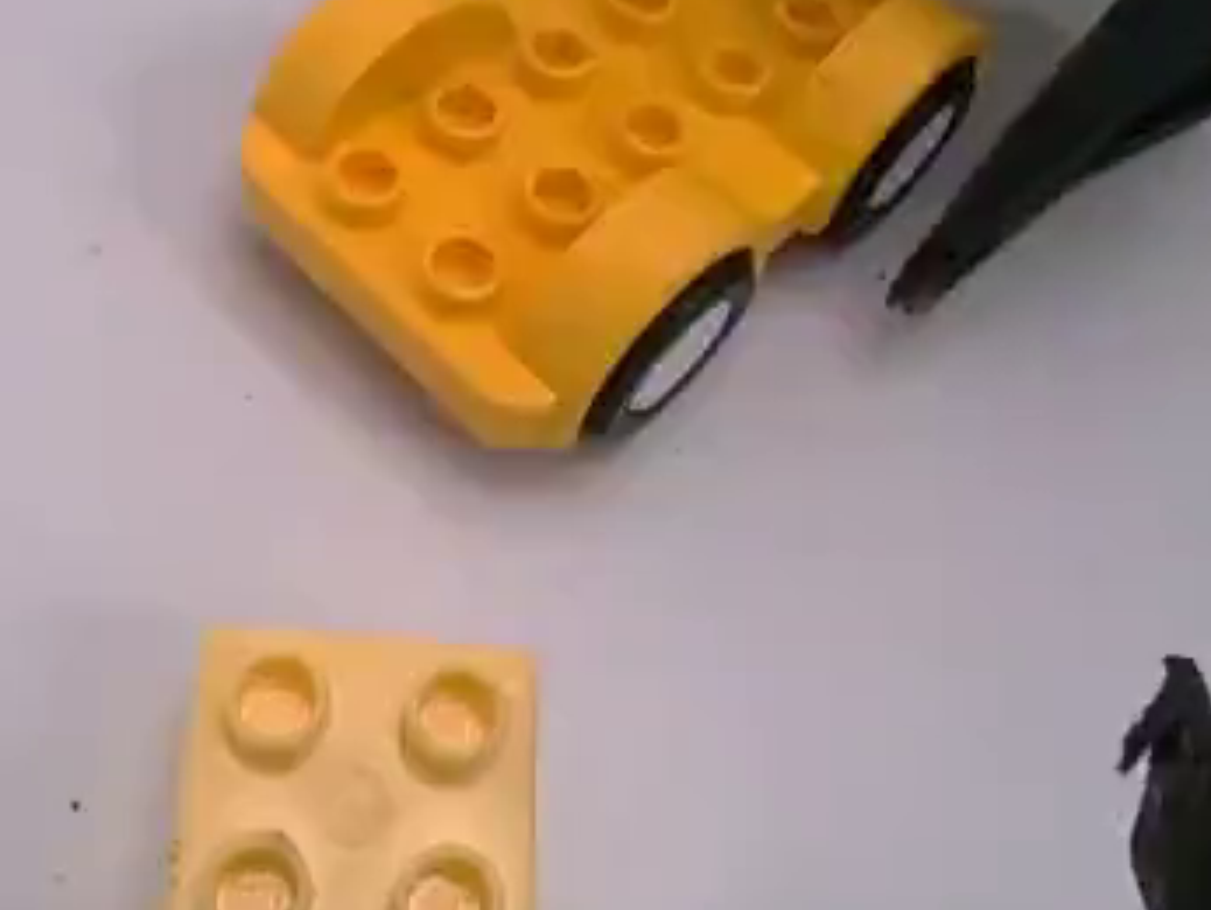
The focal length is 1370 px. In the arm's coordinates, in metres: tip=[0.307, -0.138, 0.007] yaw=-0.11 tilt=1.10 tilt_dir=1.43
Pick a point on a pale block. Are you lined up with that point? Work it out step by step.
Pale block: at (348, 876)
Where the gripper would land if lowered straight down: (455, 885)
Gap right in the picture ≈ -0.009 m
Gap up in the picture ≈ 0.001 m
Picture right, in the arm's axes = (cos(yaw), sin(yaw)) = (cos(-0.11), sin(-0.11)) = (0.994, -0.110)
Picture up, in the arm's axes = (-sin(yaw), cos(yaw)) = (0.110, 0.994)
Move = gap right × picture right + gap up × picture up = -0.009 × (0.994, -0.110) + 0.001 × (0.110, 0.994) = (-0.009, 0.002) m
Goal = tip + move = (0.307, -0.138) + (-0.009, 0.002) = (0.298, -0.136) m
Length of the move = √((-0.009)² + 0.002²) = 0.009 m
Lined up (within 0.02 m)? 0.009 < 0.02, so yes
